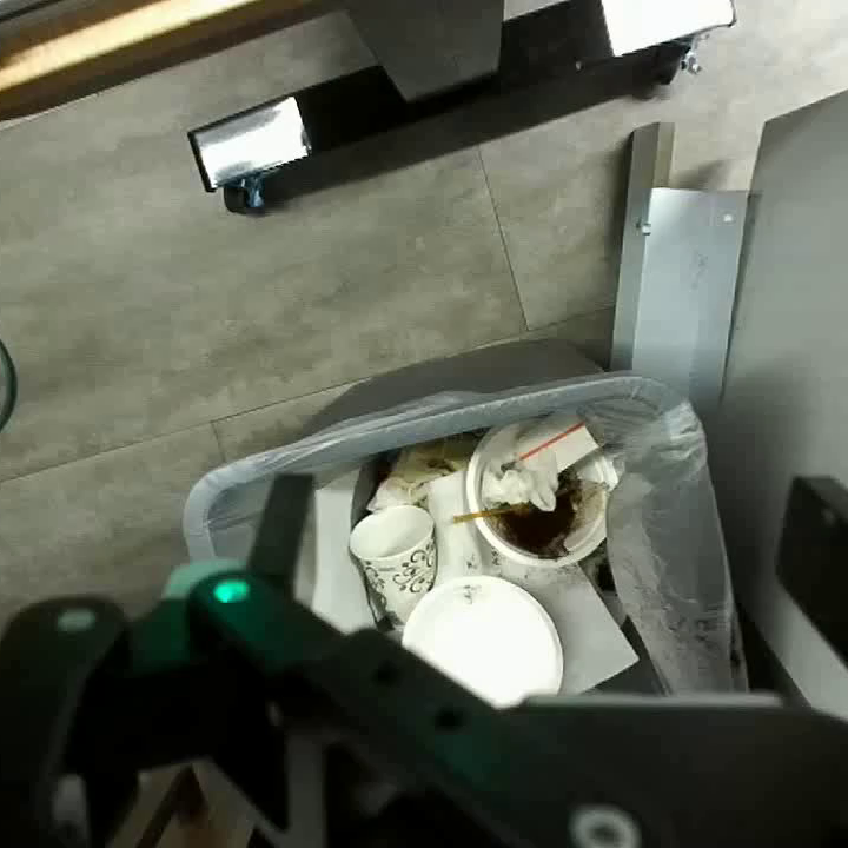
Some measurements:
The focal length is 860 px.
<question>Before I do anything, I need to know how wide the cup @ <397, 576> is. Measure in mm.</question>
<answer>81 millimeters</answer>
<question>Along the viewing direction, how far away is the cup @ <397, 576>? Measure in mm.</question>
<answer>882 millimeters</answer>
